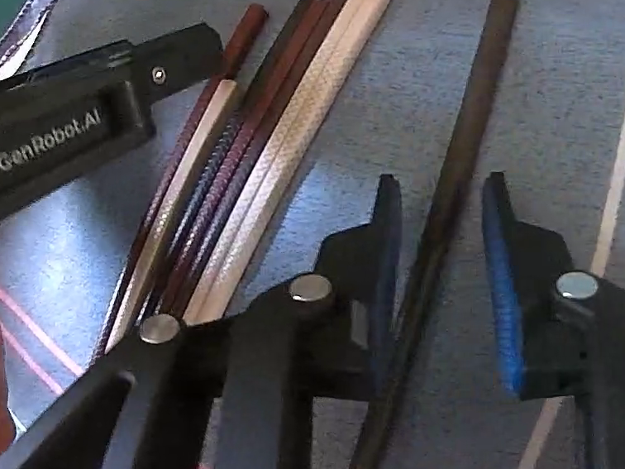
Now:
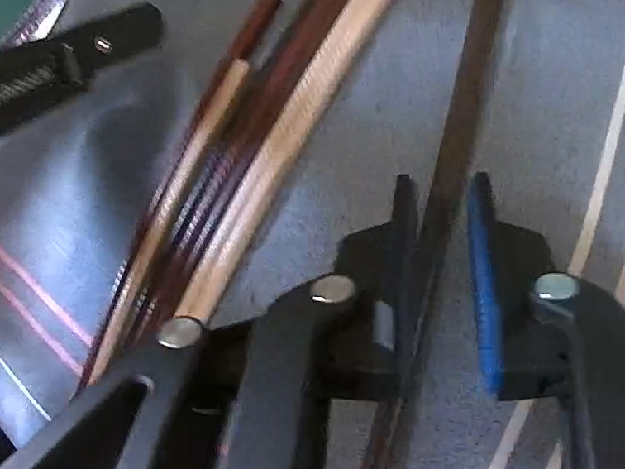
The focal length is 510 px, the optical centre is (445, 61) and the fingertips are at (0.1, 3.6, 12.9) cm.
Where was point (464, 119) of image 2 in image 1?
[469, 128]
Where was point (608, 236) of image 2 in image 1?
out of view
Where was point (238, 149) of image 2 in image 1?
[233, 164]
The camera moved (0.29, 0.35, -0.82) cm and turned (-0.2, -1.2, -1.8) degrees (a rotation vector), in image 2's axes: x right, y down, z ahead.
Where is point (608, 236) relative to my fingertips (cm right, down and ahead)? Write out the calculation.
Match in image 1: out of view, so can't triangulate
Depth ≈ 12.5 cm
Right of the camera ≈ 4.3 cm
Down from the camera ≈ 4.6 cm
From the fingertips = (right, down, depth) - fingertips = (4.3, 4.6, 12.5) - (0.1, 3.6, 12.9) = (4.2, 1.0, -0.4) cm
Between the fingers? maybe
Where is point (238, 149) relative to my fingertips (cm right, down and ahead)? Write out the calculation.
Match in image 1: (233, 164)
Lens distortion: too large to triangulate
Depth ≈ 16.1 cm
Right of the camera ≈ -7.0 cm
Down from the camera ≈ 3.0 cm
From the fingertips = (right, down, depth) - fingertips = (-7.0, 3.0, 16.1) - (0.1, 3.6, 12.9) = (-7.1, -0.6, 3.2) cm
Between the fingers? no
